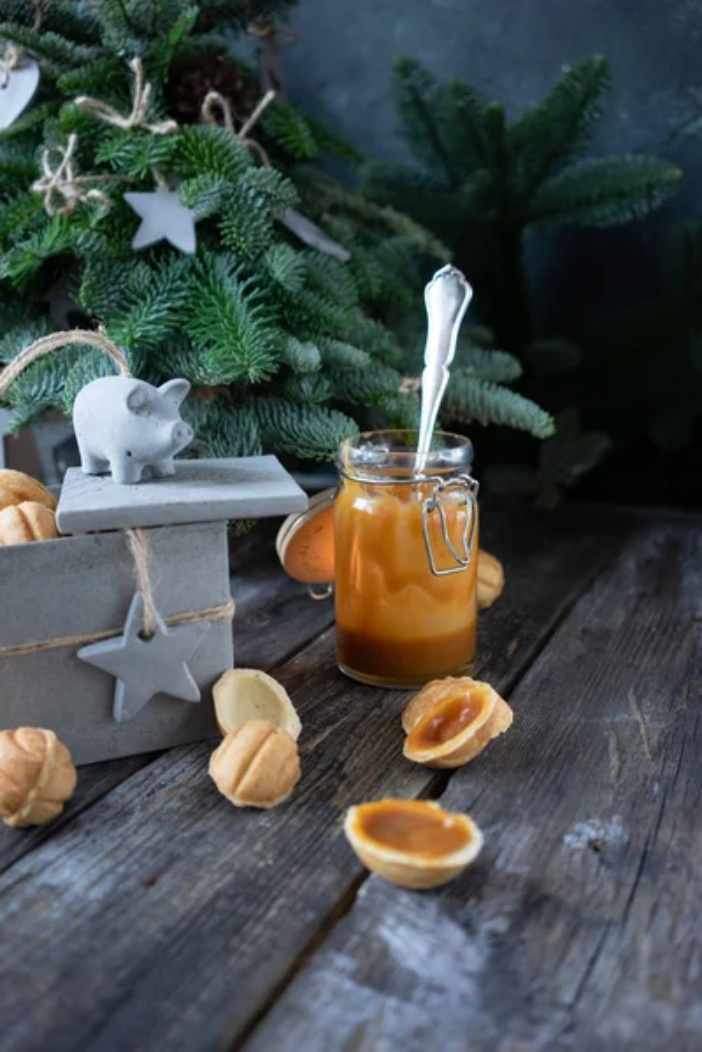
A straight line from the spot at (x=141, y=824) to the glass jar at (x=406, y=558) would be 14.8cm long.
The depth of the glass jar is 59.0cm.
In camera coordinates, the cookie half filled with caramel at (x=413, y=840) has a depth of 47.6cm.
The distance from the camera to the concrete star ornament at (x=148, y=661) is 53.9cm.
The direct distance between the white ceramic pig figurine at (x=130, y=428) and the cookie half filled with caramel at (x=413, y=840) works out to 17.4cm.
